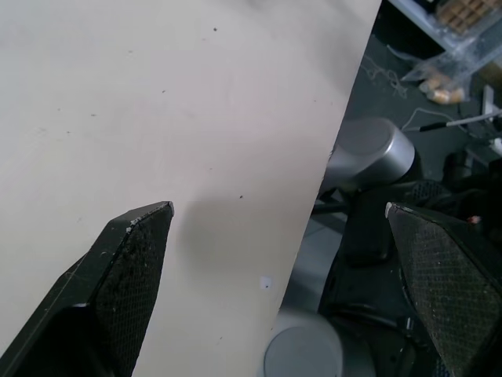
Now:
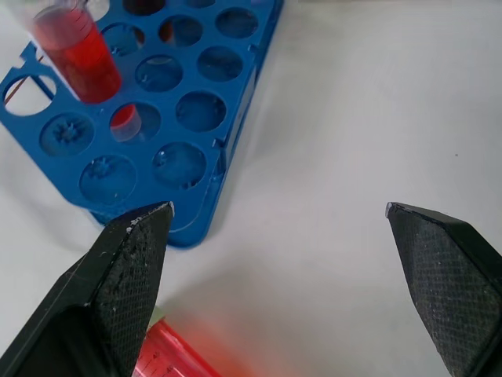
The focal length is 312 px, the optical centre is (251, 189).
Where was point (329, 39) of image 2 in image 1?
out of view
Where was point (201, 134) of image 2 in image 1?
out of view
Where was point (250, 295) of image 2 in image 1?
out of view
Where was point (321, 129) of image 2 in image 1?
out of view
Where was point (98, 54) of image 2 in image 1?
out of view
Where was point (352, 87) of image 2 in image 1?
out of view
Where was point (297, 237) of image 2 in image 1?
out of view
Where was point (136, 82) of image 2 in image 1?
out of view
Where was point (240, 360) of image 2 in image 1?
out of view
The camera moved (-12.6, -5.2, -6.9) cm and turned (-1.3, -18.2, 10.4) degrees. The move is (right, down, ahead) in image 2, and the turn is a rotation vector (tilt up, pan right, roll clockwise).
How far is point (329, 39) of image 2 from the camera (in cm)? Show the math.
Same point in image 1: out of view, so can't triangulate
Estimated depth ≈ 25.3 cm
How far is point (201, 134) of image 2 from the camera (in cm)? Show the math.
Same point in image 1: out of view, so can't triangulate
Estimated depth ≈ 16.6 cm
